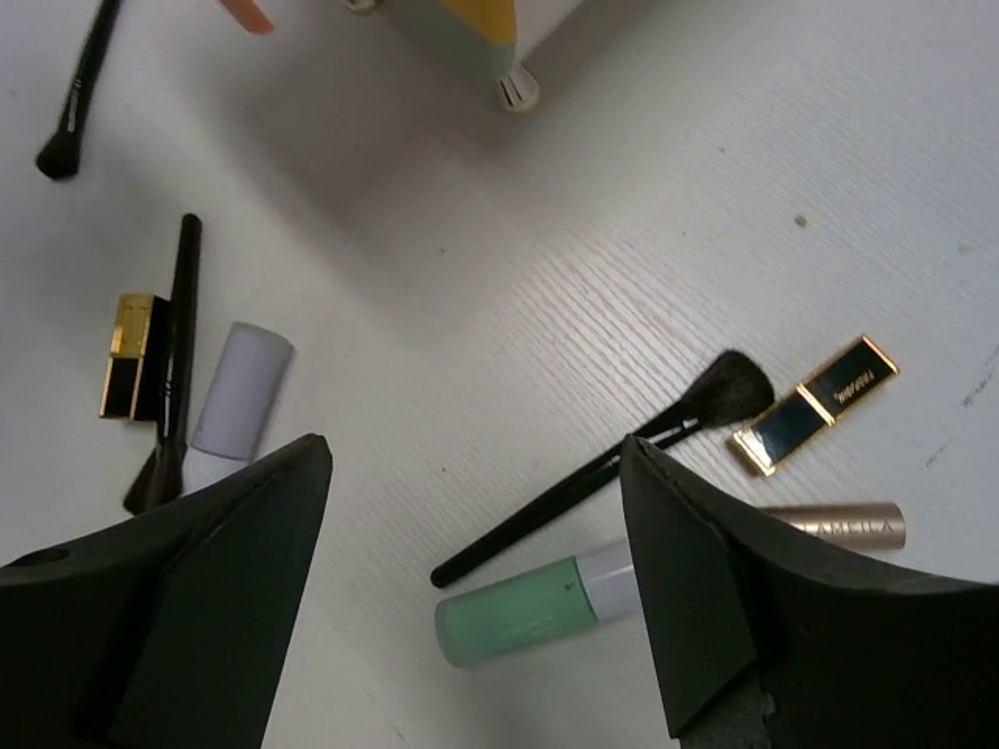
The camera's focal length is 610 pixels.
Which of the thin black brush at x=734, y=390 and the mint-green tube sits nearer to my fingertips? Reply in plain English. The mint-green tube.
